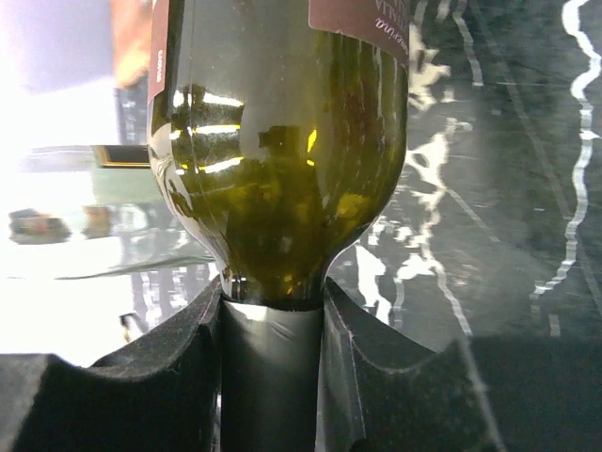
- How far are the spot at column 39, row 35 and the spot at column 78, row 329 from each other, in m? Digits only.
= 0.498
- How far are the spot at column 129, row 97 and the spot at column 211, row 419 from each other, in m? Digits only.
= 0.593
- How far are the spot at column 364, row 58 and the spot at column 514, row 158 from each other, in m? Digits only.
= 0.087
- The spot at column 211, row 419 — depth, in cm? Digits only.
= 9.7
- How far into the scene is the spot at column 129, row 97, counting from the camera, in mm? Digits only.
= 589
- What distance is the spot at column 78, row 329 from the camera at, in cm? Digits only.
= 71.7
